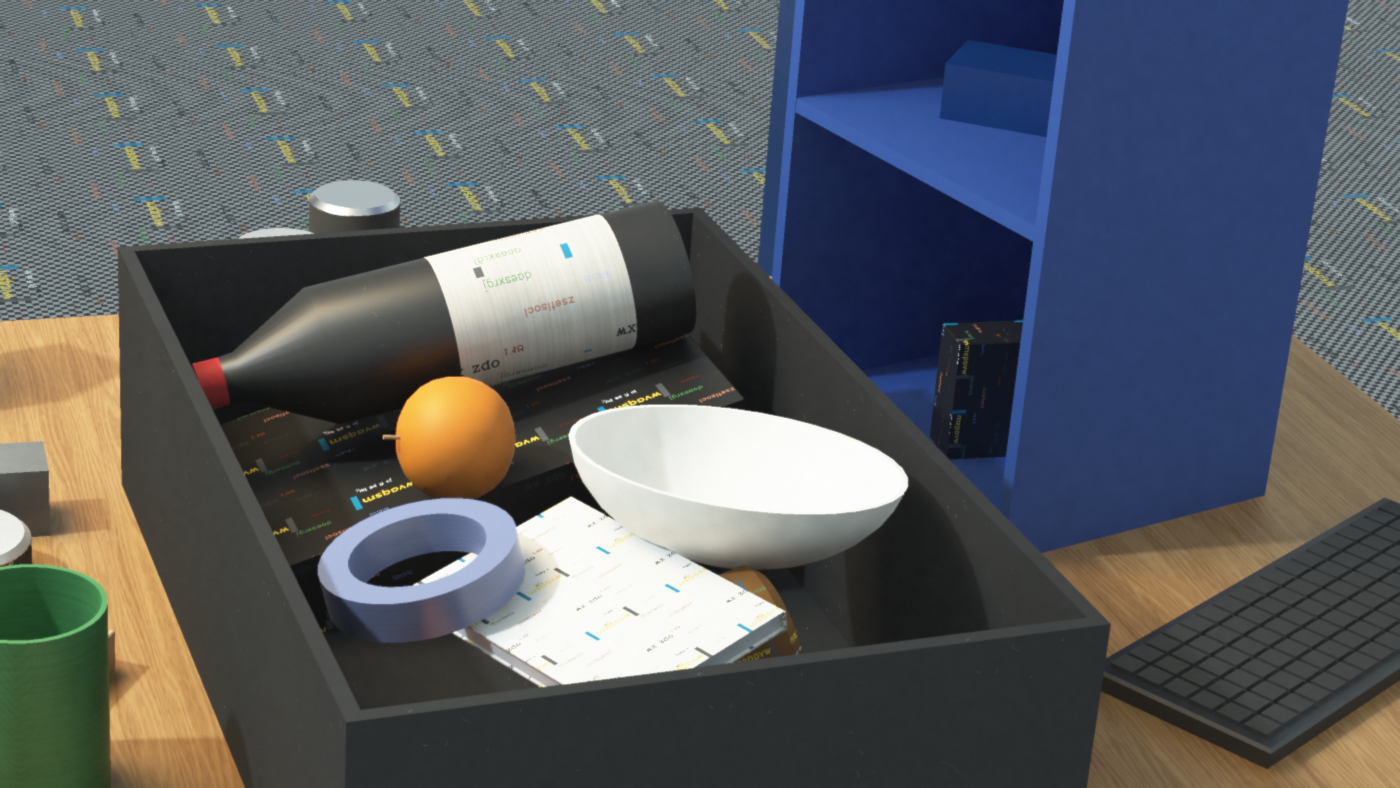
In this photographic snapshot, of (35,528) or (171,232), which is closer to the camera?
(35,528)

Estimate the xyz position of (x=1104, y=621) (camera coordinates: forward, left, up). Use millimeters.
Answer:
(1453, -207, -116)

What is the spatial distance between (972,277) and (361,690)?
0.681 m

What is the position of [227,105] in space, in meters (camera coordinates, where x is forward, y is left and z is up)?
(5.409, 0.900, 0.550)

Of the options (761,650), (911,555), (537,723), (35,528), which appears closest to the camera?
(537,723)

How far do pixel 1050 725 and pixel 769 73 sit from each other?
4433mm

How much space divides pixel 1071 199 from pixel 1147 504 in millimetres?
259

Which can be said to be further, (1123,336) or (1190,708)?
(1123,336)

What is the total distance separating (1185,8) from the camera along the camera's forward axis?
176.8cm

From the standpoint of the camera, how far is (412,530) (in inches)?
61.57

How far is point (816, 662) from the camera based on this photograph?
4.576ft

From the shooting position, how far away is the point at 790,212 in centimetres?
202.2

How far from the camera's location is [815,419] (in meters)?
1.773

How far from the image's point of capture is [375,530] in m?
1.554

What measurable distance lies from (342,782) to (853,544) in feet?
1.168

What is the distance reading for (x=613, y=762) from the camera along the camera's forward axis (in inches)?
54.20

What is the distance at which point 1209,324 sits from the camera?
189.4 cm
